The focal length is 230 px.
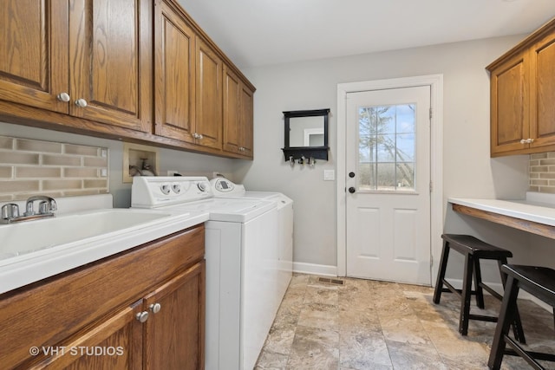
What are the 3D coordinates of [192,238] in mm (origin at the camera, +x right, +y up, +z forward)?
(-393, -247, 1081)

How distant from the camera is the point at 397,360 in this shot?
1394 millimetres

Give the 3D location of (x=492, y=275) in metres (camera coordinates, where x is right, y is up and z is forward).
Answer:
(2.07, -0.87, 2.26)

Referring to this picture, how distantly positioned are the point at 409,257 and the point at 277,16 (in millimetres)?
2551

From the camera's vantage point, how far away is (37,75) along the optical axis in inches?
30.0

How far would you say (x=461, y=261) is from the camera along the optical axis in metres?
2.32

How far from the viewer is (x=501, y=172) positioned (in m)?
2.21

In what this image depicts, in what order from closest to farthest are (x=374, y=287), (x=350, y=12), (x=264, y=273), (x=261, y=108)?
1. (x=264, y=273)
2. (x=350, y=12)
3. (x=374, y=287)
4. (x=261, y=108)

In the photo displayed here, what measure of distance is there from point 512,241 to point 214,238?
8.90 feet

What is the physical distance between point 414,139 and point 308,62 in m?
1.41

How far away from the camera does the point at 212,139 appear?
5.99ft

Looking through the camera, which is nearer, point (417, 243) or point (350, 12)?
point (350, 12)

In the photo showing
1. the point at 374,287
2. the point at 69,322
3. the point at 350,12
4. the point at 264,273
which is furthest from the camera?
the point at 374,287

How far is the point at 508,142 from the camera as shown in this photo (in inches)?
79.2

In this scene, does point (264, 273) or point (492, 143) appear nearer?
point (264, 273)

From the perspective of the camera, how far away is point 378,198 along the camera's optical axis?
2.46 m

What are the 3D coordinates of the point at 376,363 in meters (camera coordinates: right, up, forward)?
(0.58, -1.05, 1.38)

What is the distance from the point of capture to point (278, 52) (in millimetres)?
2467

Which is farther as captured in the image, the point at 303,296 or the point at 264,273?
the point at 303,296

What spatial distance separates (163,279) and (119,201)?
77 cm

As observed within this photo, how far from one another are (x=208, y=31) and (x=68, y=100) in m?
1.68

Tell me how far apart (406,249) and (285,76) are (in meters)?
2.28

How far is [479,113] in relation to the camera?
2242mm
